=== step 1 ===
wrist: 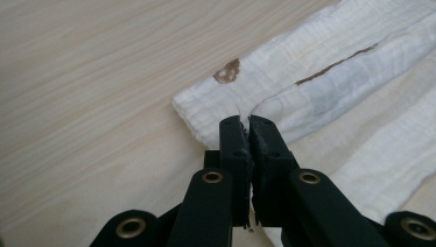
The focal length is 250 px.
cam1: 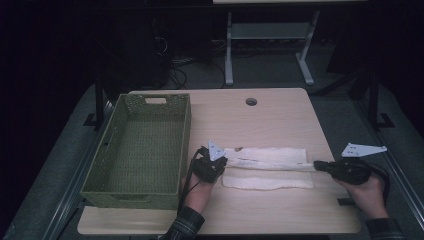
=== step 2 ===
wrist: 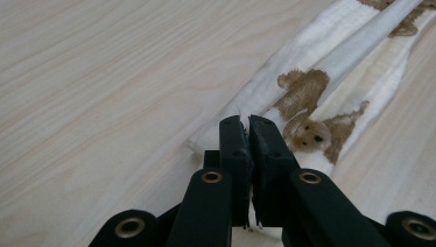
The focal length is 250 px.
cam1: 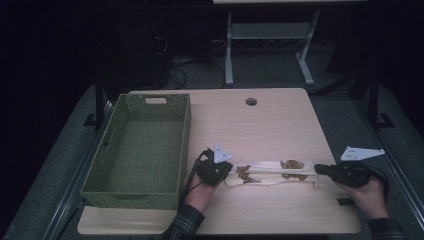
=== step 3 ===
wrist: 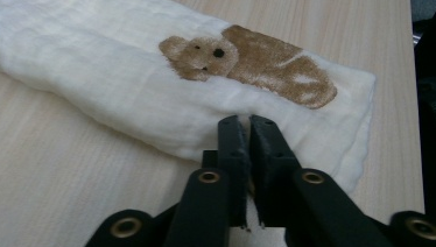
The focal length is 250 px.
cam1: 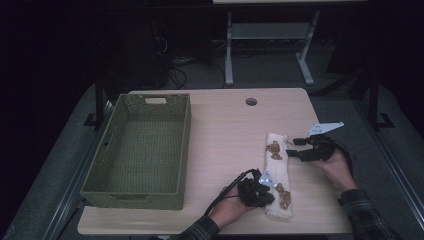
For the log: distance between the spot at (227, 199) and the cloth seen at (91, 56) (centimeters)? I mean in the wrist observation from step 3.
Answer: 7.9
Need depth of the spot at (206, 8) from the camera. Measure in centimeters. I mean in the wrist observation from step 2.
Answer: 23.1
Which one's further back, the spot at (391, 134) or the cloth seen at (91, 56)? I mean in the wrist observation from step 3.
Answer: spot at (391, 134)
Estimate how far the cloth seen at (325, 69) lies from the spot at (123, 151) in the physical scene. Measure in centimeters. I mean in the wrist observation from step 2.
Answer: 14.2
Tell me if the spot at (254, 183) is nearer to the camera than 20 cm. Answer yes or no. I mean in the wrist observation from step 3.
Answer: Yes.
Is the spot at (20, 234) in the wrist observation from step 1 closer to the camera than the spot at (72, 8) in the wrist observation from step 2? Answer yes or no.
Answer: Yes.
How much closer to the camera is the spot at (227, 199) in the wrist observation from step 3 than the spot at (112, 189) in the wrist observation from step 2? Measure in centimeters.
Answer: 9.2
